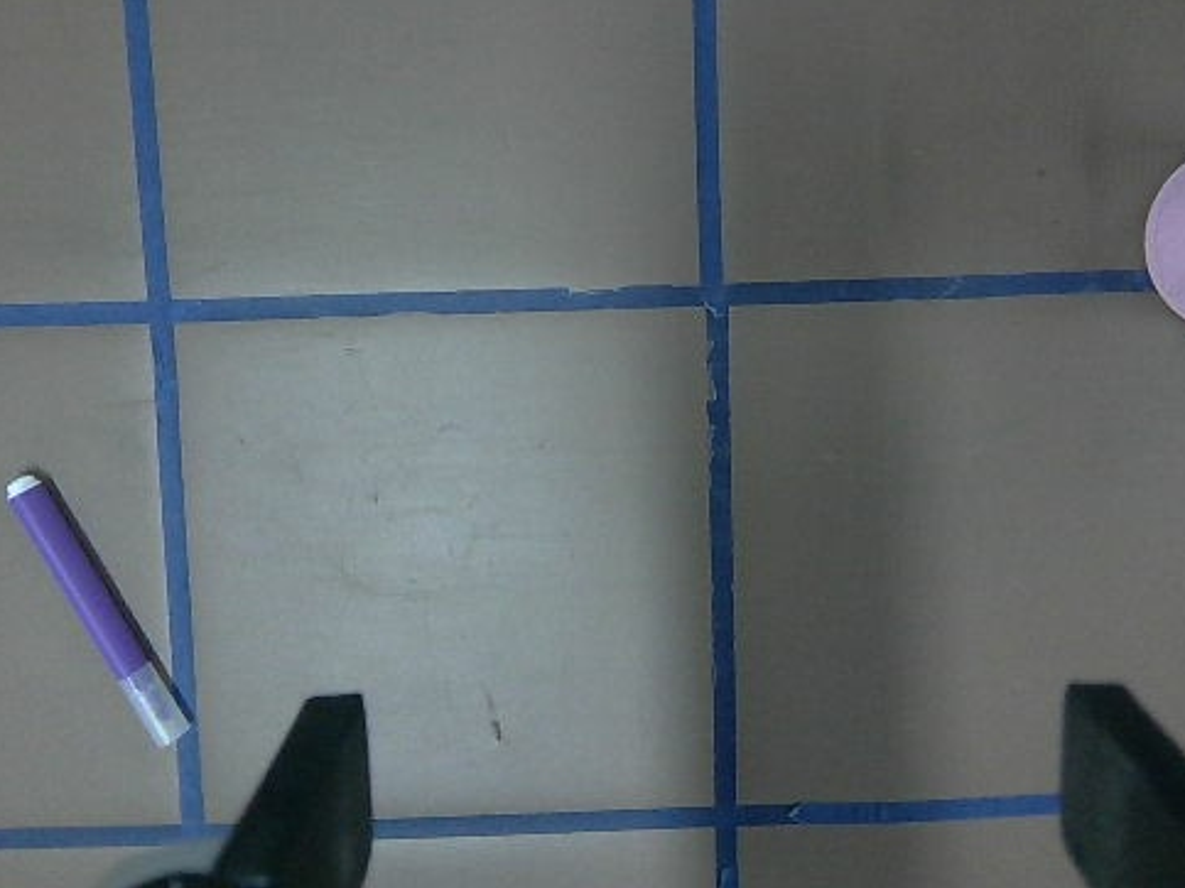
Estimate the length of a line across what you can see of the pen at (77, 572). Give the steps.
Real size ≈ 13.5 cm
Endpoints: (19, 476), (177, 736)
Size in pixels = √((177 - 19)² + (736 - 476)²) = 304 px
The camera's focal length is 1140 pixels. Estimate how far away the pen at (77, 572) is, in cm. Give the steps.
Distance from the camera = focal length · real size / size in pixels = 1140 · 13.5 / 304 = 50.6 cm
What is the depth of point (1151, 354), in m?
0.503
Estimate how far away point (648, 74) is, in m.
0.488
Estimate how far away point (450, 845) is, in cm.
51.9
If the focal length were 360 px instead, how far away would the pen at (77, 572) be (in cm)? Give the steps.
Distance from the camera = focal length · real size / size in pixels = 360 · 13.5 / 304 = 16.0 cm
